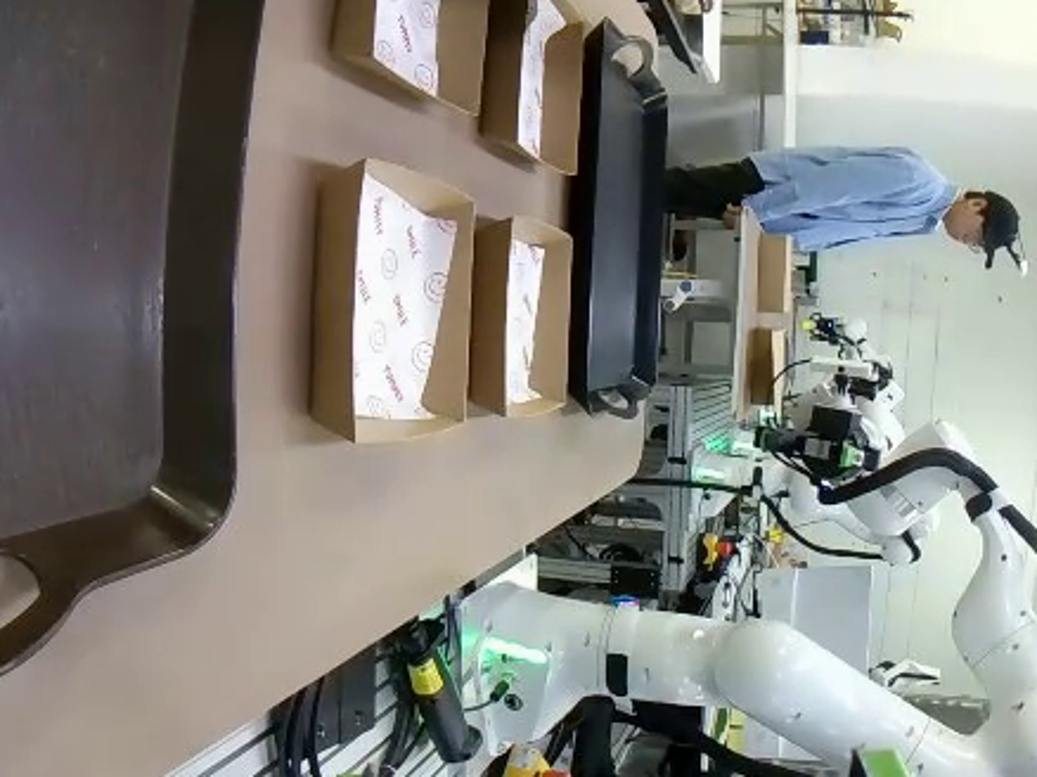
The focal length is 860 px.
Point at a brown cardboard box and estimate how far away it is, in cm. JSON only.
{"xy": [550, 311], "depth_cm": 72.4}
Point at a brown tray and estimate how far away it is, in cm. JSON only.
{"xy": [76, 41], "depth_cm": 22.8}
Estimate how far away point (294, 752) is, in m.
0.629
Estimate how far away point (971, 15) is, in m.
4.205
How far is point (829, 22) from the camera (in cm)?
422.7
